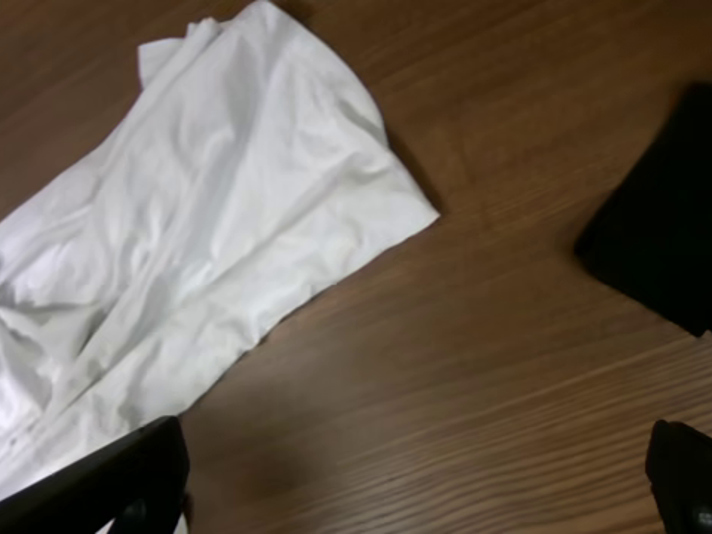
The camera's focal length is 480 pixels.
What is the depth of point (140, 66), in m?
0.405
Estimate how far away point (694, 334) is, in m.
0.342
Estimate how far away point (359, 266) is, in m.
0.387
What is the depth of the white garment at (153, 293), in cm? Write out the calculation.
Real size ≈ 23.1 cm
Opposite edges: (62, 173), (217, 377)
Size in pixels = √((217 - 62)² + (377 - 173)²) = 256 px
Depth = focal length × real size / size in pixels = 480 × 23.1 / 256 = 43.3 cm
